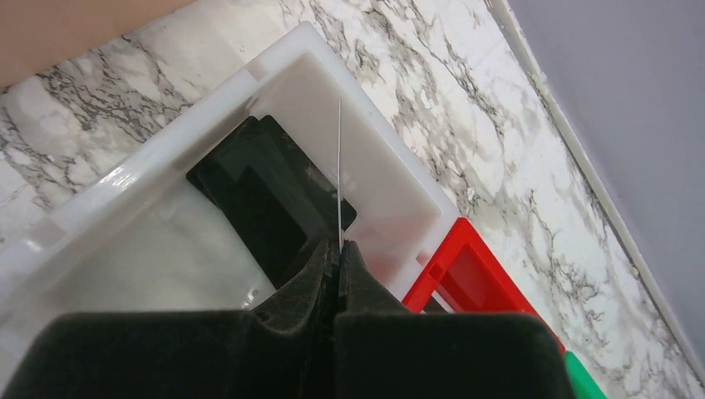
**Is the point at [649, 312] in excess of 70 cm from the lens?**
no

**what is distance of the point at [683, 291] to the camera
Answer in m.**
The point at [683, 291] lies at roughly 0.44 m from the camera.

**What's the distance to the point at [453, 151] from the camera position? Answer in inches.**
The z-distance from the camera to the point at [453, 151] is 12 in.

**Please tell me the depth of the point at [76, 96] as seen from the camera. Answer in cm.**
Seen from the camera, the point at [76, 96] lies at a depth of 18 cm.

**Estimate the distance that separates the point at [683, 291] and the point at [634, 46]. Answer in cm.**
The actual distance between the point at [683, 291] and the point at [634, 46] is close to 32 cm.

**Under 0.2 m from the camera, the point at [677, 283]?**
no

